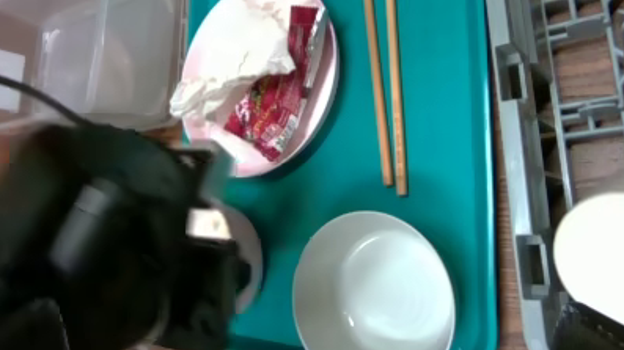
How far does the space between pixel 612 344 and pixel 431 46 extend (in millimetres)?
330

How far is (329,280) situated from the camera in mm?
393

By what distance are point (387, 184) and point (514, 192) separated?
0.149 meters

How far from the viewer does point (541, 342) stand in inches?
9.18

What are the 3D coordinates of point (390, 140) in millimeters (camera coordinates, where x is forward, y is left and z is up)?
(395, -61, 27)

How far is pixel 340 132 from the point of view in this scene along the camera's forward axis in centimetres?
42.2

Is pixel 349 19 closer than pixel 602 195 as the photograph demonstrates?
No

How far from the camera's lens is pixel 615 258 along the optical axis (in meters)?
0.213

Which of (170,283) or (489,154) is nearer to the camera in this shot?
(170,283)

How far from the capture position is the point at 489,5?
0.851ft

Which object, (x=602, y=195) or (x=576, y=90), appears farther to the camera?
(x=576, y=90)

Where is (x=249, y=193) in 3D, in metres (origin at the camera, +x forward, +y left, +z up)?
(0.474, 0.058, -0.017)

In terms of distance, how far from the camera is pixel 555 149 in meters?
0.325

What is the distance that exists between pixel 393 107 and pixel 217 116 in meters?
0.156

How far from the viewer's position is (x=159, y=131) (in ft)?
1.822

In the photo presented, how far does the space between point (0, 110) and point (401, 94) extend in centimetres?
56.1

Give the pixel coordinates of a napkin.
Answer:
[236, 58]

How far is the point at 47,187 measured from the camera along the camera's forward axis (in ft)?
0.640
